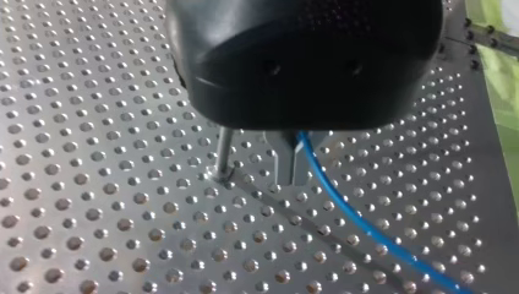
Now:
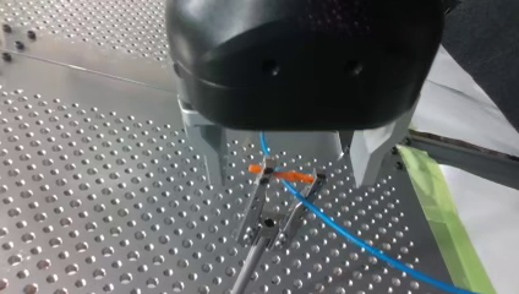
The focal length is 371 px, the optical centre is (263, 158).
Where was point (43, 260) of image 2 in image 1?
[51, 88]
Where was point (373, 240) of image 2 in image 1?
[417, 132]
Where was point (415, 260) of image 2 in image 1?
[467, 160]
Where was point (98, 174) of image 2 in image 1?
[122, 26]
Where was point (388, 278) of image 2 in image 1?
[425, 171]
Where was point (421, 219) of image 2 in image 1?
[488, 122]
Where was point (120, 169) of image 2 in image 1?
[145, 25]
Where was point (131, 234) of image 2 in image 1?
[142, 81]
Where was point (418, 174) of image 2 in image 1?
[497, 77]
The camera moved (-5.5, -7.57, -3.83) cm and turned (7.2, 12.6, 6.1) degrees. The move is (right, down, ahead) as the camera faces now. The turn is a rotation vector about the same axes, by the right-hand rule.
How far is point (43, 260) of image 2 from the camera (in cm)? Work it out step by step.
Same point in image 1: (51, 88)
Lens distortion: small
With the camera's turn undone = (51, 88) rotated by (-7.2, -12.6, -6.1) degrees = (-76, 159)
Shift in x = -76 − 43 = -119 px
Pixels from centre = -76 − 263 = -339 px
Depth = (focal length × move right − pixels from centre × move ahead) / shift = (371 × (-5.5) − (-339) × (-3.83)) / (-119) = (-2040.5 − 1298.37) / (-119) = -3338.87 / (-119) = 28.1 cm
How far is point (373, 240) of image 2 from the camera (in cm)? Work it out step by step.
Same point in image 1: (417, 132)
Lens distortion: small
With the camera's turn undone = (417, 132) rotated by (-7.2, -12.6, -6.1) degrees = (327, 168)
Shift in y = 168 − 240 = -72 px
Pixels from centre = 168 − 158 = 10 px
Depth = (focal length × move down − pixels from centre × move ahead) / shift = (371 × (-7.57) − 10 × (-3.83)) / (-72) = (-2808.47 − (-38.3)) / (-72) = -2770.17 / (-72) = 38.5 cm
